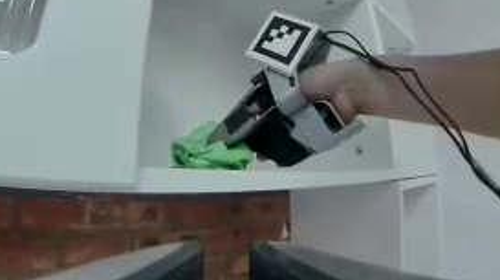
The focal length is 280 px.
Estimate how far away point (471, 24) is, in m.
0.772
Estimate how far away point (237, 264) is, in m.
0.537
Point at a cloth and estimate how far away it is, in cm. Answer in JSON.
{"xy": [213, 152], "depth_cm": 33.6}
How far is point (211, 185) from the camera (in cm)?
18.3
